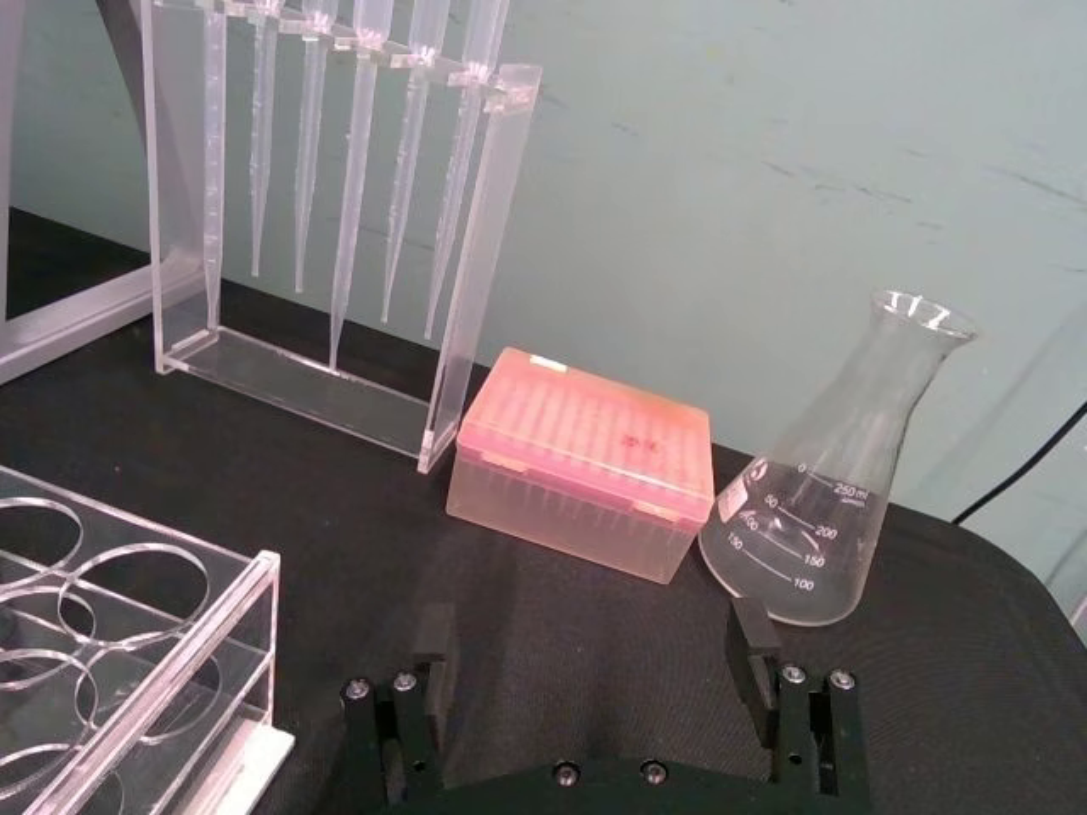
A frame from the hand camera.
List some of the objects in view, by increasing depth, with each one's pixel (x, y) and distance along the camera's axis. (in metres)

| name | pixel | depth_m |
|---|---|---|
| clear plastic pipette | [488, 41] | 0.262 |
| clear acrylic pipette stand | [184, 39] | 0.274 |
| clear plastic pipette | [211, 38] | 0.276 |
| clear plastic pipette | [265, 60] | 0.279 |
| clear plastic pipette | [309, 87] | 0.281 |
| pink pipette tip box | [564, 459] | 0.287 |
| glass Erlenmeyer flask | [797, 532] | 0.293 |

